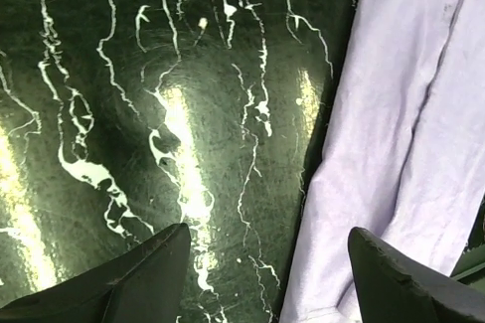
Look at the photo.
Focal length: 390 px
What lateral offset do the fingertips have to make up to be aligned with the cloth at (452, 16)?
A) 0.154 m to the left B) 0.154 m to the right
B) 0.154 m to the right
